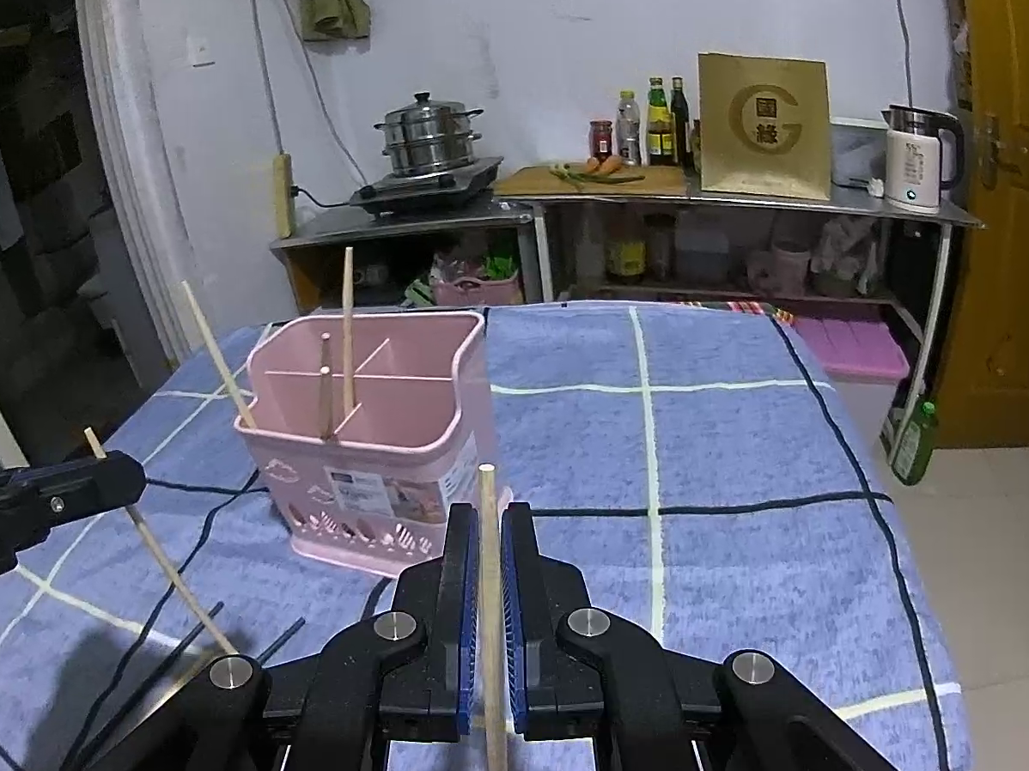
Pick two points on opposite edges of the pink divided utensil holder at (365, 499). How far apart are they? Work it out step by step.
True size ≈ 17.1 cm
Opposite edges: (362, 315), (369, 570)
Size in the image = √((369 - 362)² + (570 - 315)²) = 255 px
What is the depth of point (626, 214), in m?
1.40
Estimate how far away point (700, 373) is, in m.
0.47
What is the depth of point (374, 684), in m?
0.07
